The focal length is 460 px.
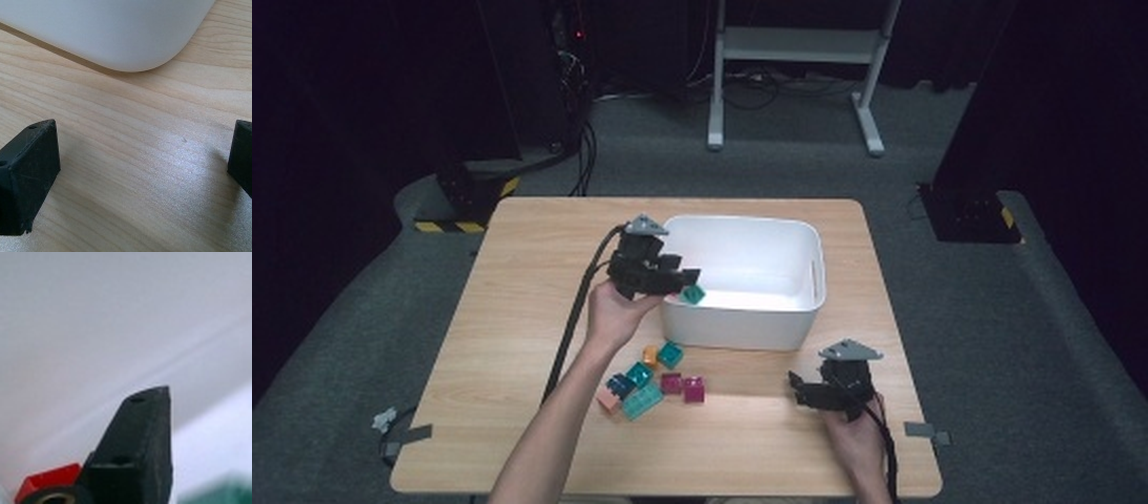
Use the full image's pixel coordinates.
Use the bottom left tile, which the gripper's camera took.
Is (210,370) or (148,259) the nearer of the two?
(148,259)

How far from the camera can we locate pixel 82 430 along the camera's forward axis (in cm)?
27.8

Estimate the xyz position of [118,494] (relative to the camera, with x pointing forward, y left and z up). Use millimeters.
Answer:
(75, 1, -19)

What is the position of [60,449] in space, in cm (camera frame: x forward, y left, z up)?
(27.1, 3.5, -4.1)

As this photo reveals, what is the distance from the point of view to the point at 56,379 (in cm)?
25.5

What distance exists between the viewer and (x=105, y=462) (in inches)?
3.01

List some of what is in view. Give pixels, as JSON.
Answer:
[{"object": "red block", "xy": [46, 483]}]

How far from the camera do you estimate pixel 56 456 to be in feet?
0.884

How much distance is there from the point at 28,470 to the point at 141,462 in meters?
0.198

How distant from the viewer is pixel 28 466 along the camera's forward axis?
264 mm

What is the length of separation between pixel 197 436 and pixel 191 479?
0.093 feet

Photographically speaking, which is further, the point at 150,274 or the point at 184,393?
the point at 184,393

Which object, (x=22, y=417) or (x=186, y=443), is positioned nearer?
(x=22, y=417)

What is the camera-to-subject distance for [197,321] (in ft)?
0.993

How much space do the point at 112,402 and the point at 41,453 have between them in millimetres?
50

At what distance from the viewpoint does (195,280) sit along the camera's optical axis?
271mm

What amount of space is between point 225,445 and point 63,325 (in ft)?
0.389

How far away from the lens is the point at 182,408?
0.288 metres
